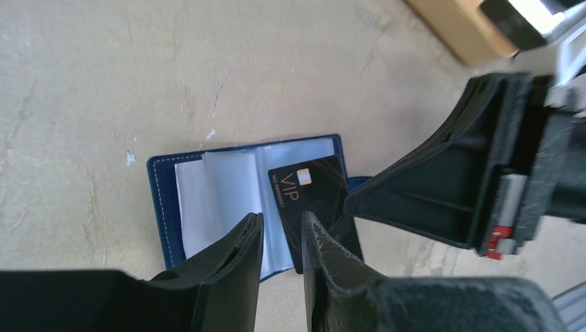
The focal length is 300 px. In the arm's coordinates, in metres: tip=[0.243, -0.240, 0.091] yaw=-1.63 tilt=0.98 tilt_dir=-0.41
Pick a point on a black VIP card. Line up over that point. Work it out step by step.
Black VIP card: at (310, 189)
Spot straight below the gripper: (235, 208)
Offset right in the image ~ 0.046 m
Offset up in the image ~ 0.014 m
Image right, in the arm's axes = (cos(yaw), sin(yaw)) = (cos(-1.63), sin(-1.63)) = (-0.059, -0.998)
Image up, in the arm's axes = (-sin(yaw), cos(yaw)) = (0.998, -0.059)
Move = offset right * image right + offset up * image up = 0.046 * (-0.059, -0.998) + 0.014 * (0.998, -0.059) = (0.011, -0.047) m
Target = tip + move = (0.243, -0.240) + (0.011, -0.047) = (0.254, -0.287) m
Distance to move = sqrt(0.011**2 + (-0.047)**2) = 0.048 m
Lined up to begin with (within 0.02 m)? 0.048 >= 0.02, so no
